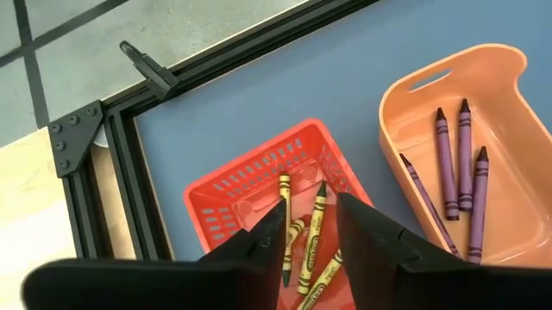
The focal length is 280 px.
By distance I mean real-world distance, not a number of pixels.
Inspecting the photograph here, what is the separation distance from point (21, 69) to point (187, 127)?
70.00 inches

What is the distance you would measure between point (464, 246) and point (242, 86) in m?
0.236

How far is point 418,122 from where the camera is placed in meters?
0.237

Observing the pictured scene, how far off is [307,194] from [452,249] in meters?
0.119

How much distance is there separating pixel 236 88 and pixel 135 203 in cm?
14.5

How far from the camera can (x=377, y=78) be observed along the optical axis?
0.257 meters

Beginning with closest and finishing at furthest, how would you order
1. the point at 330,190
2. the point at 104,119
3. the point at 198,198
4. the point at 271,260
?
the point at 271,260 → the point at 198,198 → the point at 330,190 → the point at 104,119

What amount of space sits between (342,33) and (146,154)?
0.230 meters

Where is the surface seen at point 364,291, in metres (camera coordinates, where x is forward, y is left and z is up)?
(0.076, -0.024, -0.037)

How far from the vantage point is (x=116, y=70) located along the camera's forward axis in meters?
1.344

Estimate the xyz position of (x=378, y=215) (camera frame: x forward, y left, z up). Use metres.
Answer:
(0.082, -0.029, -0.017)

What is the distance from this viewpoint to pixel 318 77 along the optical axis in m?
0.267

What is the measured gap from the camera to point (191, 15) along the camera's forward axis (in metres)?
1.326

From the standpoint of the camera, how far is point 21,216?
0.288 meters

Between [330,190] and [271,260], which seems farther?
[330,190]

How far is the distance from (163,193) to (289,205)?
4.89 inches

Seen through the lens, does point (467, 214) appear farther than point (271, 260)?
Yes

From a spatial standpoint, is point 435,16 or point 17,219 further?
point 17,219

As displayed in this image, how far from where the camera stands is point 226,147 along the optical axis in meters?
0.268

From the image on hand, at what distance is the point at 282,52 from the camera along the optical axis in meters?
0.278

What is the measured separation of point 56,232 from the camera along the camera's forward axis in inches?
10.83

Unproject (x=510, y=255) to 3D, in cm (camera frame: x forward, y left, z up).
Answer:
(20.8, -17.4, -7.3)

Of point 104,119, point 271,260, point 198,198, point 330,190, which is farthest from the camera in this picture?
point 104,119
